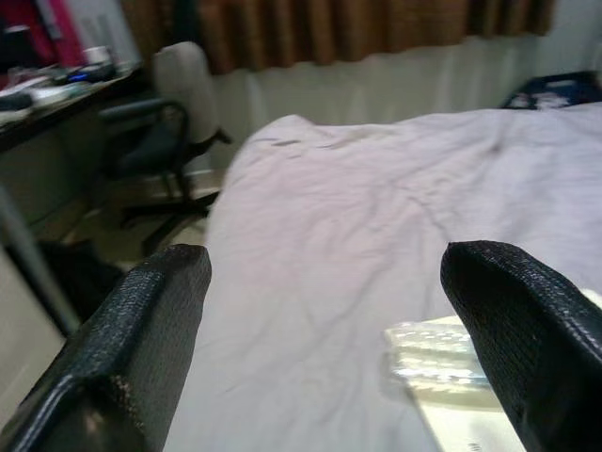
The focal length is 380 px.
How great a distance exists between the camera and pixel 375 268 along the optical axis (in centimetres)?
54.6

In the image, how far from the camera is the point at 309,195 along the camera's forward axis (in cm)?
76.3

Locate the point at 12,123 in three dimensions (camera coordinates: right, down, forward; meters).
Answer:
(-0.694, -0.243, 0.899)

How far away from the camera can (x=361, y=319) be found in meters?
0.467

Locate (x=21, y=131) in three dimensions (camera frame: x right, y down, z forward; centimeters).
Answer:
(-66.1, -22.1, 88.2)

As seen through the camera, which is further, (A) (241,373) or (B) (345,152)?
(B) (345,152)

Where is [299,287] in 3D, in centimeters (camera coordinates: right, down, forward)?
(-0.4, 8.8, 53.2)

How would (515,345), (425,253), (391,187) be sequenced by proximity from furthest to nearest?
(391,187), (425,253), (515,345)

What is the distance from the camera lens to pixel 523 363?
2.80 inches

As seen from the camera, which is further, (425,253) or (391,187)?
(391,187)

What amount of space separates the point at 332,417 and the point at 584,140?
0.893 m

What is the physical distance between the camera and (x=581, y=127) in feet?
3.040

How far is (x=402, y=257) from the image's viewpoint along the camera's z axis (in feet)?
1.840

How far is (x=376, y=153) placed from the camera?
894mm

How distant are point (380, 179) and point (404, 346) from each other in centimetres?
43.6

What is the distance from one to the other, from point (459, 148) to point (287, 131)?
1.414 ft

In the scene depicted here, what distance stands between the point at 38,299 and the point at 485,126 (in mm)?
1229

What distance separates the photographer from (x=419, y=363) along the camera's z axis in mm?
401

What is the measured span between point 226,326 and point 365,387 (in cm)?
19.5

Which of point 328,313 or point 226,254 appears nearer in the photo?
point 328,313

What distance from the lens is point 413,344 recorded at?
421mm

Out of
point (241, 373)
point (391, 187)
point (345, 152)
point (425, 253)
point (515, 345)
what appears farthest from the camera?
point (345, 152)

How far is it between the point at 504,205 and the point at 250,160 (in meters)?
0.569
